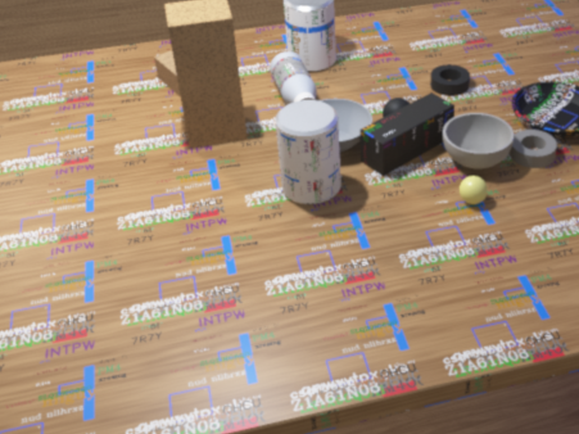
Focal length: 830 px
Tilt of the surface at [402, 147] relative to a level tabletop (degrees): 90
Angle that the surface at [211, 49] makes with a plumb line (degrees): 0
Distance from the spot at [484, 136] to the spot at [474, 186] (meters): 0.128
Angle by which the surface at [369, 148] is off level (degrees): 90
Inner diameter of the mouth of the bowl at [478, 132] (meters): 0.083
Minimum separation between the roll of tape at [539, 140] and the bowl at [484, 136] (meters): 0.006
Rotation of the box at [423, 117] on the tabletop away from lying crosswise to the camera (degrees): 37
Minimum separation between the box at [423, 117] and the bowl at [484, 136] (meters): 0.010
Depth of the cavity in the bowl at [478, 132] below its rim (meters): 0.041
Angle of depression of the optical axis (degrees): 41
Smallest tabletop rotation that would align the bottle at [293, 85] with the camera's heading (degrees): 11
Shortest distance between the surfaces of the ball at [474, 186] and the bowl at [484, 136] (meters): 0.026
